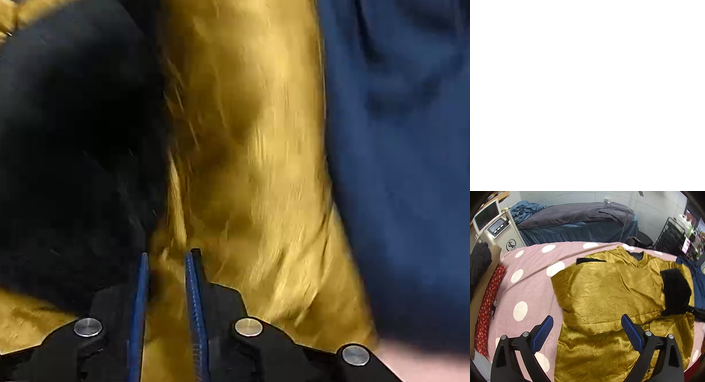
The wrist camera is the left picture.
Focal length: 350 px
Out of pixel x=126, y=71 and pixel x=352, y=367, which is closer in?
pixel x=352, y=367

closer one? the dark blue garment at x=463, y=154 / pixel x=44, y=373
pixel x=44, y=373

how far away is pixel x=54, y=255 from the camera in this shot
about 5.9 inches

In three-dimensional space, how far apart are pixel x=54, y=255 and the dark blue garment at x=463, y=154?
about 8.9 inches

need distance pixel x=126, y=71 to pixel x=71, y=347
about 4.9 inches

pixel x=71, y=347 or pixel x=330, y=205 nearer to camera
pixel x=71, y=347

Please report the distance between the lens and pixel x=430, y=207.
about 6.5 inches

